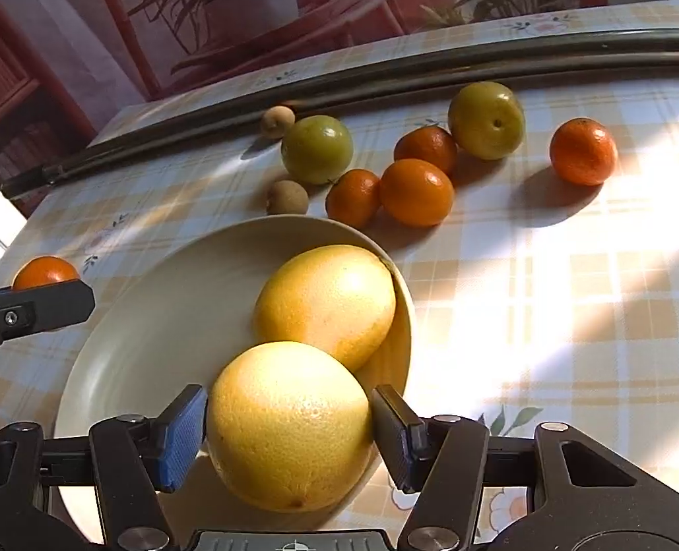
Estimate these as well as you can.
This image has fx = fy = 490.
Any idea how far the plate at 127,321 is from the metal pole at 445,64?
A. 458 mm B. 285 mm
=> B
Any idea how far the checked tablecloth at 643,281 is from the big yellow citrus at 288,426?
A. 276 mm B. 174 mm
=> B
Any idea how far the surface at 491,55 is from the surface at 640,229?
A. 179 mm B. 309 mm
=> A
